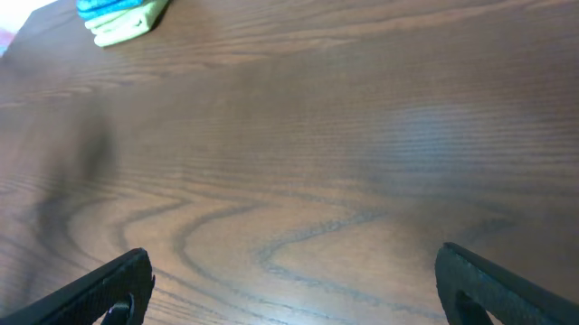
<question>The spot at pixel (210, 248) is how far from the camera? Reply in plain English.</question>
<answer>Along the camera's viewing axis, the spot at pixel (210, 248) is 27.4 cm out.</answer>
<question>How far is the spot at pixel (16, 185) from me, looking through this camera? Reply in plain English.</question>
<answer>The camera is separated from the spot at pixel (16, 185) by 46.7 cm.</answer>
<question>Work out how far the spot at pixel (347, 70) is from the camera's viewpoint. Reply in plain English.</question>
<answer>The spot at pixel (347, 70) is at a depth of 29.0 cm.</answer>
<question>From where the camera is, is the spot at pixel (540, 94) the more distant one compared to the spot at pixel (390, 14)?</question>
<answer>no</answer>
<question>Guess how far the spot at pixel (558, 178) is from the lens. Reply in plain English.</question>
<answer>The spot at pixel (558, 178) sits 18.8 cm from the camera.</answer>
